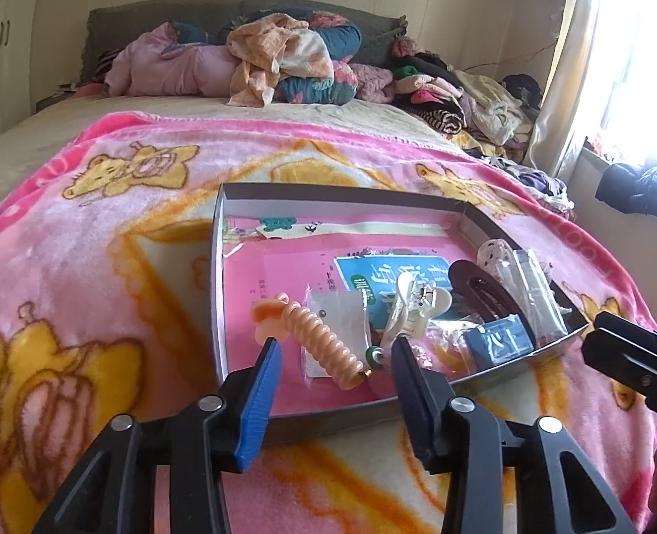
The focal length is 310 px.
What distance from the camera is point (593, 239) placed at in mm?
415

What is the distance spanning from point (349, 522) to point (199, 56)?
50.77 inches

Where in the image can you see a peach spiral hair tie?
(323,341)

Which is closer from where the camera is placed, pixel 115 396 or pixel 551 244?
pixel 115 396

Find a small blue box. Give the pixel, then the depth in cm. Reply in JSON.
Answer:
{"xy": [499, 341], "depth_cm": 16.3}

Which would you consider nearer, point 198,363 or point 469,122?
point 198,363

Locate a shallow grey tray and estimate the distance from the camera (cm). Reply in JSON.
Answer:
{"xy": [335, 416], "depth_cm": 12.1}

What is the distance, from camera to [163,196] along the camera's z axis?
1.007 ft

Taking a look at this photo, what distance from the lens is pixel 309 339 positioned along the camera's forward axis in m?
0.161

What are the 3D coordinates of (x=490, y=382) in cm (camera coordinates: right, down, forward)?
(10.5, 7.5, 16.9)

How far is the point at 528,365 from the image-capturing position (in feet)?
0.601

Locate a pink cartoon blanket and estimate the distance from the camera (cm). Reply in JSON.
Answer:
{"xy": [87, 279], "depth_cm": 18.9}

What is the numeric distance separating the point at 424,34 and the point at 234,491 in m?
2.585

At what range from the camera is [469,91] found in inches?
57.93

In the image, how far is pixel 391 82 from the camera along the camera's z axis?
1.512 metres

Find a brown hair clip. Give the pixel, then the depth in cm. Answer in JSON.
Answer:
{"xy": [484, 287], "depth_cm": 22.9}

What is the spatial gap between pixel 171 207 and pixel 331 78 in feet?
3.197

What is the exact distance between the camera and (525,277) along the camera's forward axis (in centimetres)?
22.6

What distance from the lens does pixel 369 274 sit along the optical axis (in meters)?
0.257

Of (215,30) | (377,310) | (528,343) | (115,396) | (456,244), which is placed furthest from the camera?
(215,30)

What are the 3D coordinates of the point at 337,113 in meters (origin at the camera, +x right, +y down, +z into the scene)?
(0.029, -0.525, 0.954)

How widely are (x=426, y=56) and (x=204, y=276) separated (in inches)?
80.20
